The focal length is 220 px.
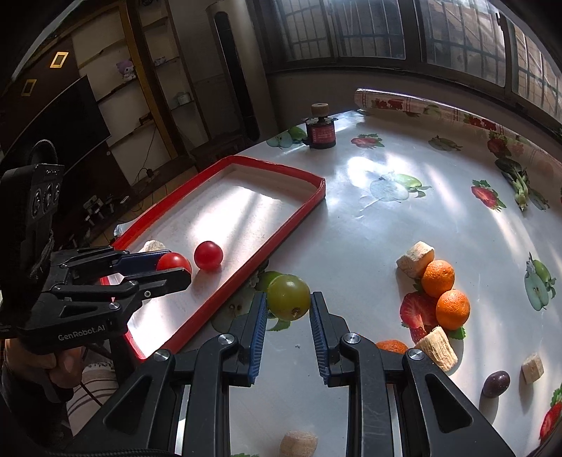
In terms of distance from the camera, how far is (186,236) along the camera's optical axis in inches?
10.92

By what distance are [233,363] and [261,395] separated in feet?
0.357

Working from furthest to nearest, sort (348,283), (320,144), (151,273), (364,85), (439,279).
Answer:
(364,85) → (320,144) → (348,283) → (439,279) → (151,273)

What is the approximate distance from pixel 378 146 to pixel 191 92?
1.900 metres

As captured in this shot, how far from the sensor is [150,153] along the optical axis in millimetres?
1646

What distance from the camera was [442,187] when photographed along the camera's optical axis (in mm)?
267

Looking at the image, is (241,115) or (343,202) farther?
(241,115)

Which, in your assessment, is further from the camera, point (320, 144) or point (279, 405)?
point (320, 144)

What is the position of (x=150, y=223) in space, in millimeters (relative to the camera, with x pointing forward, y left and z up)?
(291, 214, 29)

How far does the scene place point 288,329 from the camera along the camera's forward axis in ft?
0.593

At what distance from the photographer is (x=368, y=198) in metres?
0.279

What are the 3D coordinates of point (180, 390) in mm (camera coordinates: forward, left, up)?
(62, 42, -58)

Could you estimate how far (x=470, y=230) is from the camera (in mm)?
204

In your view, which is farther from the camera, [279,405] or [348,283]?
[348,283]

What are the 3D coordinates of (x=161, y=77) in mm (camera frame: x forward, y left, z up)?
(1232, 1086, 1432)

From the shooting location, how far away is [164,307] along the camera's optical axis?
8.05 inches

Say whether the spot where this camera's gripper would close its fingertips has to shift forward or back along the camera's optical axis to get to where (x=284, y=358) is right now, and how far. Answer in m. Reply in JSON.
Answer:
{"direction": "forward", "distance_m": 0.035}

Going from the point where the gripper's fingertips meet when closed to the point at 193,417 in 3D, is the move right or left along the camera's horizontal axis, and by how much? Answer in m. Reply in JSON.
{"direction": "left", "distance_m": 0.026}

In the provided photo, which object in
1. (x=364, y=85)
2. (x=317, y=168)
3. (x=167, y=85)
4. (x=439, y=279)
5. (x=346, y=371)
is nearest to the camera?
(x=346, y=371)

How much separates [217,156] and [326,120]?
1.499 metres

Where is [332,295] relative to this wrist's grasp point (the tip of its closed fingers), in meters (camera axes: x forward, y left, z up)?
(0.067, -0.042, -0.013)

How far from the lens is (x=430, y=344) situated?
0.397ft

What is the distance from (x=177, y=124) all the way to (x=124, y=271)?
2.018m

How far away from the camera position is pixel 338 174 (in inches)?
13.01

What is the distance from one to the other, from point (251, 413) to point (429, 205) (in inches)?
12.36

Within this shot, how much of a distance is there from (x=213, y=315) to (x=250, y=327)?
0.135m

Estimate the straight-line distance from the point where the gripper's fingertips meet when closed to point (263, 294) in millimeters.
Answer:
20
